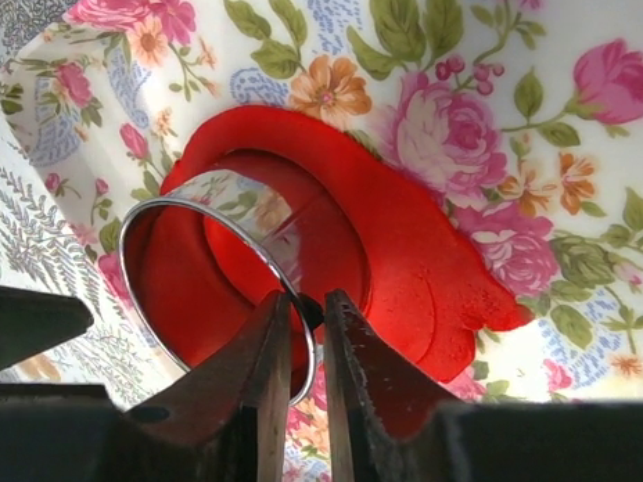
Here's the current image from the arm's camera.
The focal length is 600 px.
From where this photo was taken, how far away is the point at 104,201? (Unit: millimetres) about 240 millimetres
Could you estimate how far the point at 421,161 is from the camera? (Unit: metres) about 0.147 metres
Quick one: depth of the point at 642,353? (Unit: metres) about 0.140 metres
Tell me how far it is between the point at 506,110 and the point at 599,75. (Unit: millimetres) about 20 millimetres
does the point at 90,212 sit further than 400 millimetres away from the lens no
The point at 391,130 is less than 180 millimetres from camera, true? yes
